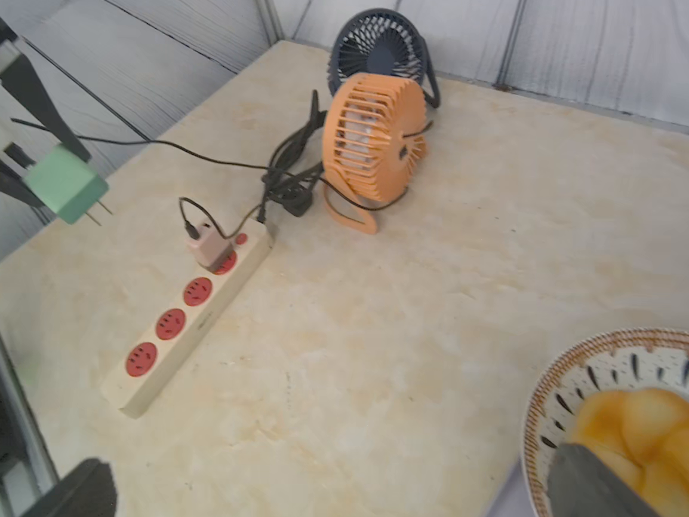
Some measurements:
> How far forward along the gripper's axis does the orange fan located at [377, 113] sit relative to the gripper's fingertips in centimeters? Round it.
~35cm
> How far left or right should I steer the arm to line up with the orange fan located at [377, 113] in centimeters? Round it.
Right: 7cm
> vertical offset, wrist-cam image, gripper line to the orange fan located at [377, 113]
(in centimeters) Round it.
Up: 1cm
